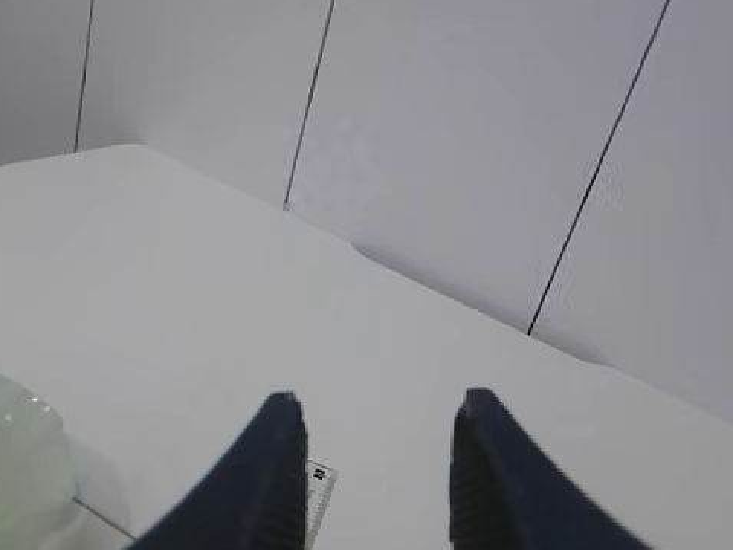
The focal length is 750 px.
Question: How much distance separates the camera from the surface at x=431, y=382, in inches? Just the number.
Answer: 31.8

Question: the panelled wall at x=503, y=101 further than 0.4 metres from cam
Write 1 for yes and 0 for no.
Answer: 1

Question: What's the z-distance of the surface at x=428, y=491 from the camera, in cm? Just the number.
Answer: 65.7

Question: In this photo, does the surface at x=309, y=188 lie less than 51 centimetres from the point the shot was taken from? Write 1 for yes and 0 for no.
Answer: 0

